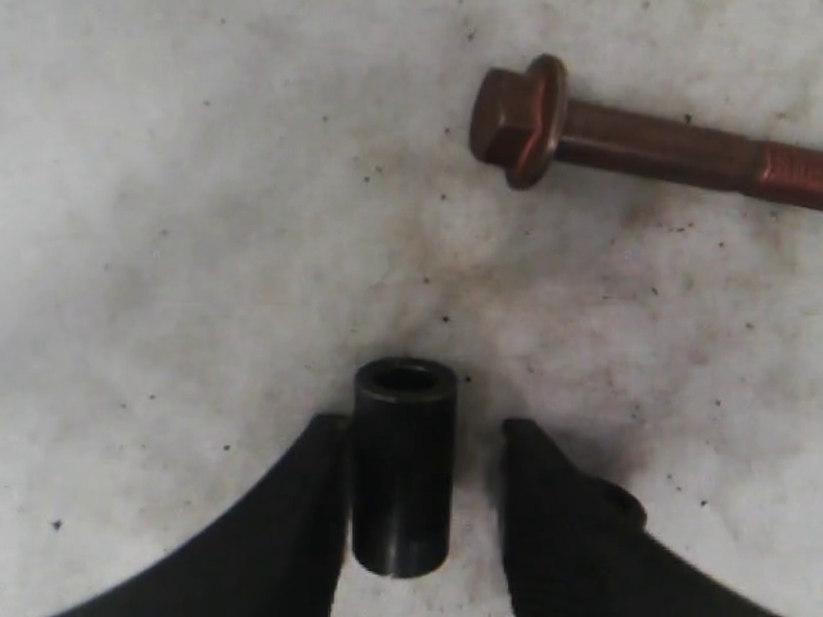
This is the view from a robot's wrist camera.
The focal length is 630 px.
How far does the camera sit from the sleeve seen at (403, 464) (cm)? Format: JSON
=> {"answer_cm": 10.1}
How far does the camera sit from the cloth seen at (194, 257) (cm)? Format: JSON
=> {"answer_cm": 10.7}
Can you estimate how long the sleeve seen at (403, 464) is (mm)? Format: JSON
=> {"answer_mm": 37}
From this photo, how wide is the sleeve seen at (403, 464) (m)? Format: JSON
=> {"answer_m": 0.017}
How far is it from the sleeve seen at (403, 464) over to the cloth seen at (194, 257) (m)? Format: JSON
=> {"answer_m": 0.049}
